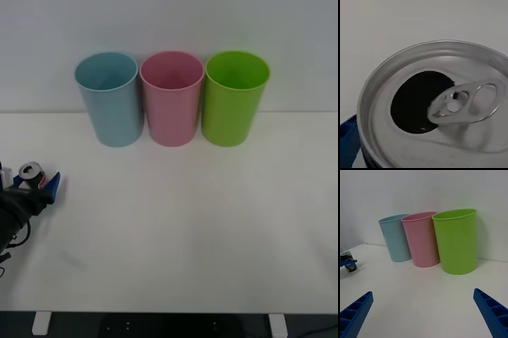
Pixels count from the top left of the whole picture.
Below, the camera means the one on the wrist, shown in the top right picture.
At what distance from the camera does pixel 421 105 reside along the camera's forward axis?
0.296ft

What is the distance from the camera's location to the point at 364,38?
0.27 m

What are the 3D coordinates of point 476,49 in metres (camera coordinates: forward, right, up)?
(0.103, 0.018, 0.012)

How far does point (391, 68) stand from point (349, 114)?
0.12 meters

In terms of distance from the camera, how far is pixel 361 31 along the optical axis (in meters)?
0.28

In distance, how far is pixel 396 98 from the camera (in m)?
0.09

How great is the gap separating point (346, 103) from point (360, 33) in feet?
0.26

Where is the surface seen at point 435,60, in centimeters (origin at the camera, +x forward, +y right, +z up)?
(10.1, 0.4, 0.8)

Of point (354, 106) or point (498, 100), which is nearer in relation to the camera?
point (498, 100)

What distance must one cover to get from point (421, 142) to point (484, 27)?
217 mm

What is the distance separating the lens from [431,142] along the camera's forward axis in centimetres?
8.2

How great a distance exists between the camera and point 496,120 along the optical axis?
0.09 metres

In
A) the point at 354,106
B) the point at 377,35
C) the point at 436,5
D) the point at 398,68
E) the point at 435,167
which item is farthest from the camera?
the point at 436,5

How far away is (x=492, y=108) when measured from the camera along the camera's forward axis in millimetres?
88

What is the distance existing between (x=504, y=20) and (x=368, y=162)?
0.788 ft

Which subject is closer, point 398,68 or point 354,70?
point 398,68

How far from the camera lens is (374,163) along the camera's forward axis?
0.261 feet
